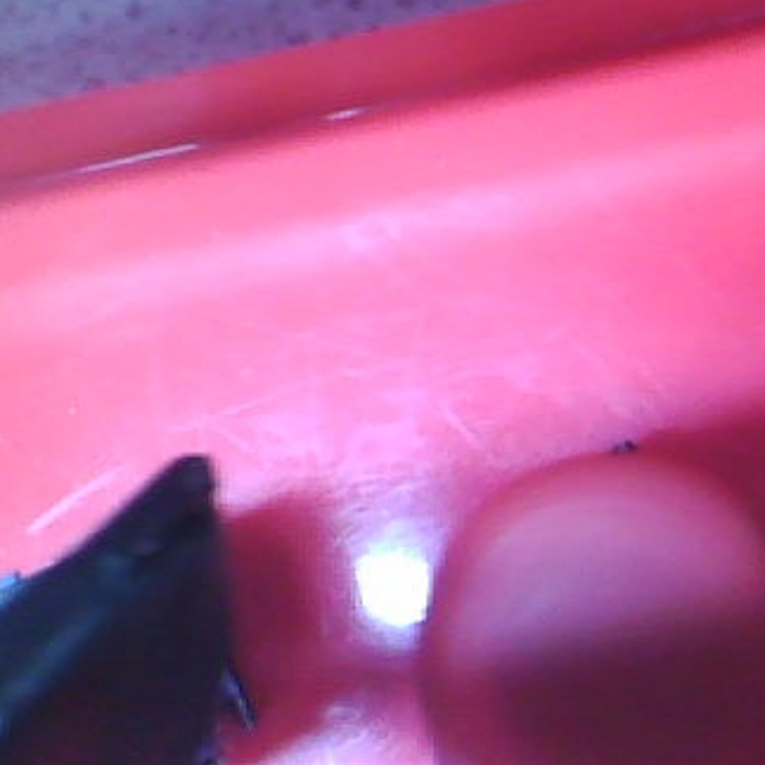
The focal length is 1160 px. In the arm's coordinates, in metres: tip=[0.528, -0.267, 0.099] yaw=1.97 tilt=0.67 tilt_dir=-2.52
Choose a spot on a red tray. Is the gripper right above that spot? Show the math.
Red tray: at (576, 245)
Going straight down, the gripper lands at: (519, 534)
Offset right in the image: about 0.000 m
Offset up in the image: about 0.047 m
Image right, in the arm's axes = (cos(yaw), sin(yaw)) = (cos(1.97), sin(1.97)) = (-0.389, 0.921)
Image up, in the arm's axes = (-sin(yaw), cos(yaw)) = (-0.921, -0.389)
Move = offset right * image right + offset up * image up = 0.000 * (-0.389, 0.921) + 0.047 * (-0.921, -0.389) = (-0.043, -0.018) m
New position = tip + move = (0.528, -0.267) + (-0.043, -0.018) = (0.485, -0.285) m
Length of the move = sqrt((-0.043)^2 + (-0.018)^2) = 0.047 m
Lined up (within 0.02 m)? 0.047 >= 0.02, so no
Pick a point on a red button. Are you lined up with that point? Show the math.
Red button: at (624, 638)
Going straight down, the gripper lands at: (519, 534)
Offset right in the image: about 0.011 m
Offset up in the image: about -0.010 m
Image right, in the arm's axes = (cos(yaw), sin(yaw)) = (cos(1.97), sin(1.97)) = (-0.389, 0.921)
Image up, in the arm's axes = (-sin(yaw), cos(yaw)) = (-0.921, -0.389)
Move = offset right * image right + offset up * image up = 0.011 * (-0.389, 0.921) + (-0.010) * (-0.921, -0.389) = (0.005, 0.014) m
New position = tip + move = (0.528, -0.267) + (0.005, 0.014) = (0.533, -0.253) m
Length of the move = sqrt(0.005^2 + 0.014^2) = 0.015 m
Lined up (within 0.02 m)? 0.015 < 0.02, so yes
